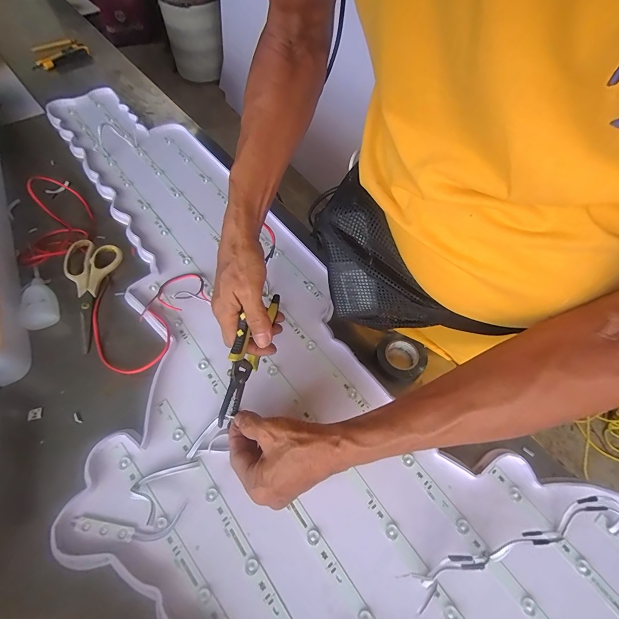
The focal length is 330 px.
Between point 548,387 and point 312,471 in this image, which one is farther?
point 312,471

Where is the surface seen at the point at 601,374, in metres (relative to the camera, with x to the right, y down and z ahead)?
(0.196, 0.044, 0.224)

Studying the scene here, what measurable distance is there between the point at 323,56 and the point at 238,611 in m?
0.575

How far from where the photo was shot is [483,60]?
0.584 feet

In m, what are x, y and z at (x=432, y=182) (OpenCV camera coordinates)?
(0.093, -0.096, 0.254)

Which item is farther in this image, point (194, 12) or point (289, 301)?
point (194, 12)

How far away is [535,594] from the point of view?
311 mm

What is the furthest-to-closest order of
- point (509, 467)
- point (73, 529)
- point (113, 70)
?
1. point (113, 70)
2. point (509, 467)
3. point (73, 529)

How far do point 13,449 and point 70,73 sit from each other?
0.965m

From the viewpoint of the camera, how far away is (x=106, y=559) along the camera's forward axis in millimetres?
321

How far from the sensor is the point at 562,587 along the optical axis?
316 millimetres

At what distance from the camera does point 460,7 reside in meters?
0.170

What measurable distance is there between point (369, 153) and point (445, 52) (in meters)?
0.130

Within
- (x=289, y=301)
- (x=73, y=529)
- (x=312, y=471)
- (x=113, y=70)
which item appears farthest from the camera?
(x=113, y=70)

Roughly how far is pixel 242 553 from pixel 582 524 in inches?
13.64

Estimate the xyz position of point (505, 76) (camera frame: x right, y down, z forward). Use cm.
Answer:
(10.4, -12.4, 17.6)

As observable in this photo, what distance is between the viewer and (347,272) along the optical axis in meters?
0.377

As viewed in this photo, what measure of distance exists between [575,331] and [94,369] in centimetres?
52.5

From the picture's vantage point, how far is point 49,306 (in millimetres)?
462

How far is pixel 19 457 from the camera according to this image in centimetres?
39.0

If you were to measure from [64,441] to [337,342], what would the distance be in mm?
358

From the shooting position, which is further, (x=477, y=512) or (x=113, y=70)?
(x=113, y=70)

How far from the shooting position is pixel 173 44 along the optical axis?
2.223 metres
